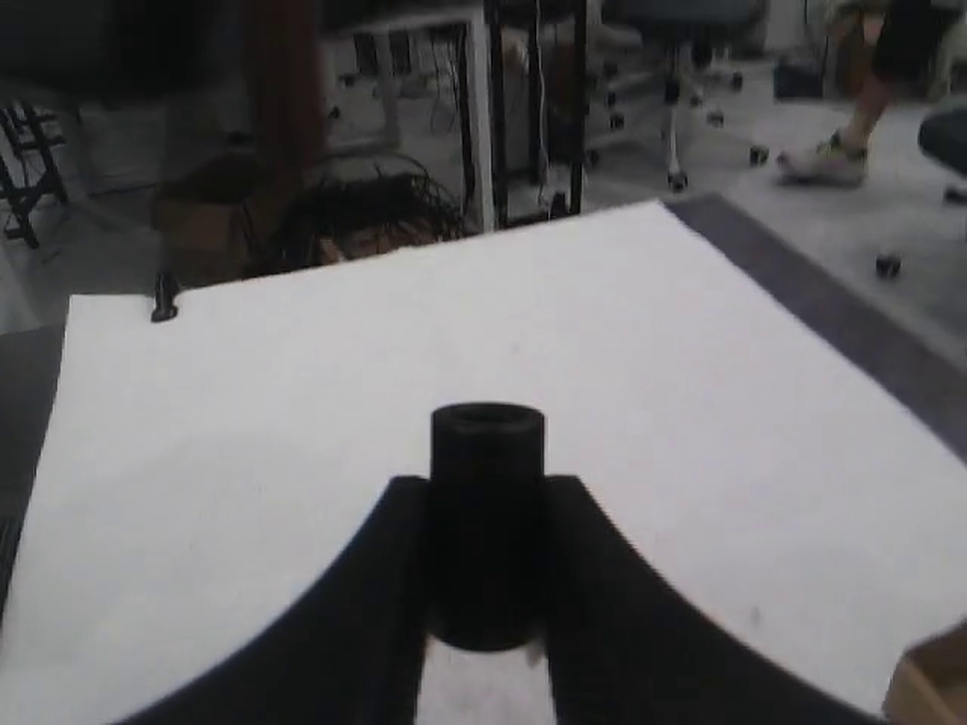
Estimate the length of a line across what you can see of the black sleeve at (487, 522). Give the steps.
True size ≈ 3.6 cm
Edge pixels: (487, 402), (487, 651)
Size in pixels = 651 - 402 = 249 px
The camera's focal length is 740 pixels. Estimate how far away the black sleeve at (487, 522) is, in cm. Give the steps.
Distance from the camera = focal length · true size / size in pixels = 740 · 3.6 / 249 = 10.7 cm
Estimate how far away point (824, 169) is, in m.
2.440
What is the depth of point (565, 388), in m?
0.572
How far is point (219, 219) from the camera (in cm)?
196.0
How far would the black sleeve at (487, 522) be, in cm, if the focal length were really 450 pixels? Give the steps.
Distance from the camera = focal length · true size / size in pixels = 450 · 3.6 / 249 = 6.5 cm
